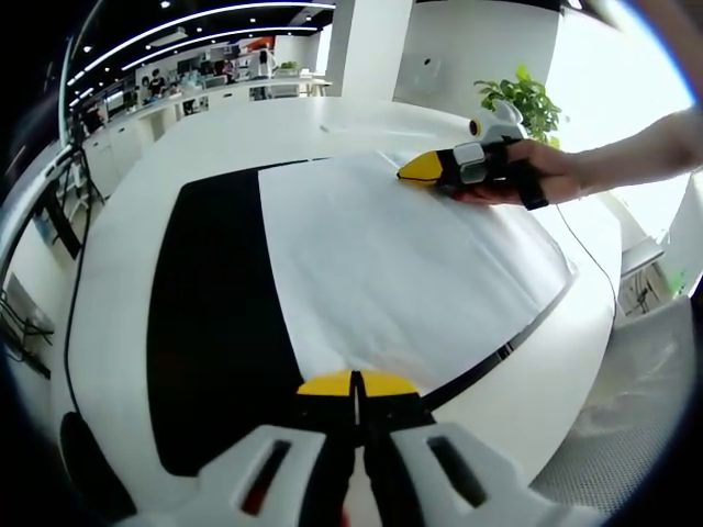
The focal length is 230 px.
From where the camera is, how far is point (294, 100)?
71.3cm

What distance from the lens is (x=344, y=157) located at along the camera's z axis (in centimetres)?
31.0

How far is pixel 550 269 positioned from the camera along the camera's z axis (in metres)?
0.198

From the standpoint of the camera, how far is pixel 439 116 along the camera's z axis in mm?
848

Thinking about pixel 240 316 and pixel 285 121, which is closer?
pixel 240 316

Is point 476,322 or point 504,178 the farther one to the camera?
point 504,178

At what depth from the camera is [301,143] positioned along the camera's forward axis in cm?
35.5

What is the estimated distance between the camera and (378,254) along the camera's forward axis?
186mm

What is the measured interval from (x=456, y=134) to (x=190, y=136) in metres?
0.764

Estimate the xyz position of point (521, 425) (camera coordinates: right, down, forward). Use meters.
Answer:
(0.114, 0.112, 0.098)

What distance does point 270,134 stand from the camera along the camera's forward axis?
1.257ft

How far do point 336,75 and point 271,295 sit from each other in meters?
3.011

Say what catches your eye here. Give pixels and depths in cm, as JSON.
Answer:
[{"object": "pages", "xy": [395, 265], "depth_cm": 18.0}]

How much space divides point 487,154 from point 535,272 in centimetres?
13.9

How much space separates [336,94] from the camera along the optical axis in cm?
226.6

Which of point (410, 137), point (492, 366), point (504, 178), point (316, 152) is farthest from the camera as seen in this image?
point (410, 137)

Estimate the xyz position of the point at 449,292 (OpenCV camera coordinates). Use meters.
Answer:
(0.072, 0.022, 0.166)

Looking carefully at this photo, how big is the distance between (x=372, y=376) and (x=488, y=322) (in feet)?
0.352
